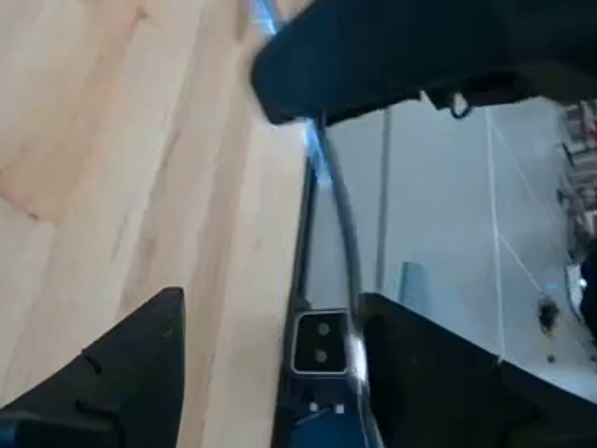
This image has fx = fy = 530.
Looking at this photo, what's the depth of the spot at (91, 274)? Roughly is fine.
212 mm.
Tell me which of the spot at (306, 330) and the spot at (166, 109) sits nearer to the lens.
The spot at (166, 109).
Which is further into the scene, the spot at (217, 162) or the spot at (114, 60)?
The spot at (217, 162).
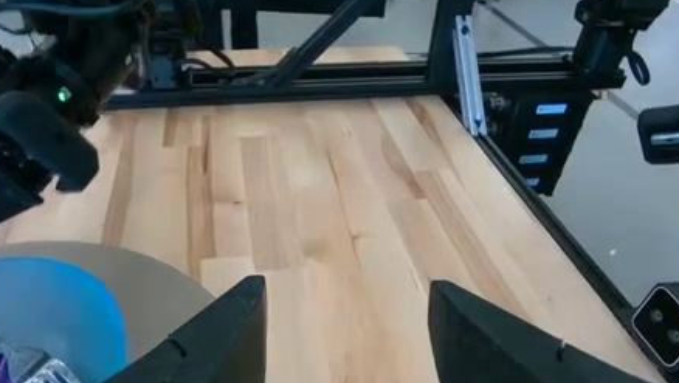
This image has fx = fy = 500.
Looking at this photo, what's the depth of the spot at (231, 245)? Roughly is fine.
417 mm.
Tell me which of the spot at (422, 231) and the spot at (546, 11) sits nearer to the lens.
The spot at (422, 231).
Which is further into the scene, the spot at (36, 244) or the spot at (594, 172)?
The spot at (594, 172).
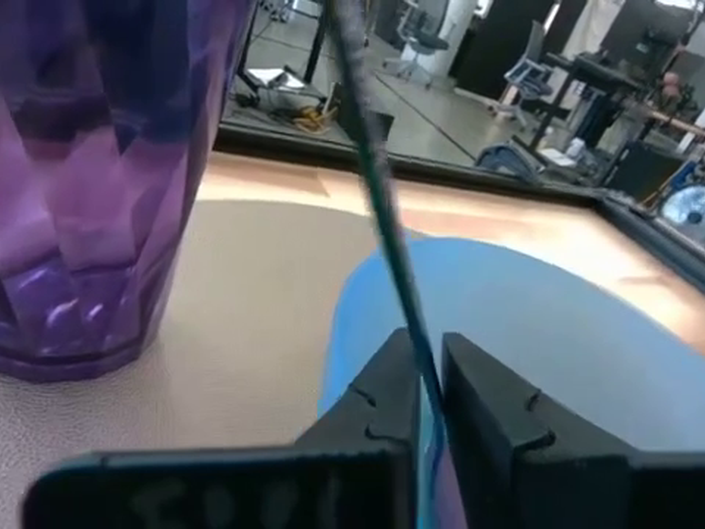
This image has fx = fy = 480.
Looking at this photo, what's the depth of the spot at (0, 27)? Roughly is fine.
95 mm.
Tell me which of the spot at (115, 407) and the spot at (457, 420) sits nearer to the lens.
The spot at (457, 420).
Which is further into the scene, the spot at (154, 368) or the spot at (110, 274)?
The spot at (154, 368).
